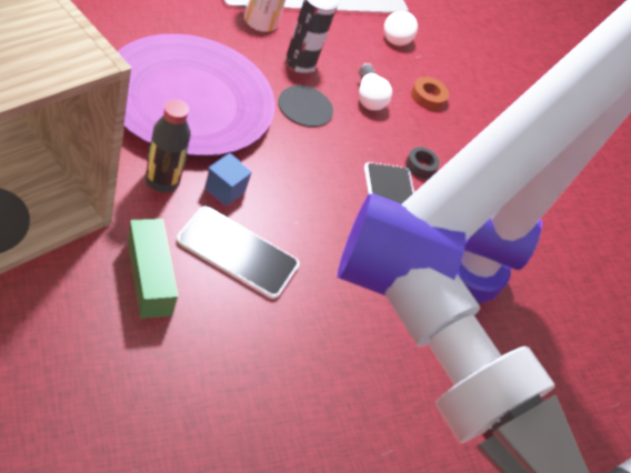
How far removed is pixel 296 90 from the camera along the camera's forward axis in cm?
123.3

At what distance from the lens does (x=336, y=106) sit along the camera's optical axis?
1.243 meters

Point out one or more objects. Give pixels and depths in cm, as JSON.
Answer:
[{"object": "can", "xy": [311, 29], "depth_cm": 119.8}, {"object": "block", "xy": [152, 269], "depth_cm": 90.9}, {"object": "ball", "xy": [400, 28], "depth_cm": 134.3}, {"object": "bulb", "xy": [373, 89], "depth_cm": 122.1}]

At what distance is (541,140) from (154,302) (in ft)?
1.542

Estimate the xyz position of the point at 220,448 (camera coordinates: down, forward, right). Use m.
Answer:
(0.228, 0.846, -0.103)

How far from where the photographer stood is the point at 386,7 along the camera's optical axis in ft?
4.688

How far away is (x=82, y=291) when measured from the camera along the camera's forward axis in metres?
0.913

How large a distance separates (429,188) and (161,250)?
0.407 m

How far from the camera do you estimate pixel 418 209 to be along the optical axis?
623mm

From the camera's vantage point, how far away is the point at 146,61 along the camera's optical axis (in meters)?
1.170

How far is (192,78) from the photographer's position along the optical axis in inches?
46.64

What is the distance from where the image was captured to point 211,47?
1.218 m

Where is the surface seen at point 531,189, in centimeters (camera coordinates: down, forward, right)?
(-5.5, 92.4, 24.9)

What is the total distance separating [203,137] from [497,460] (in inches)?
26.22
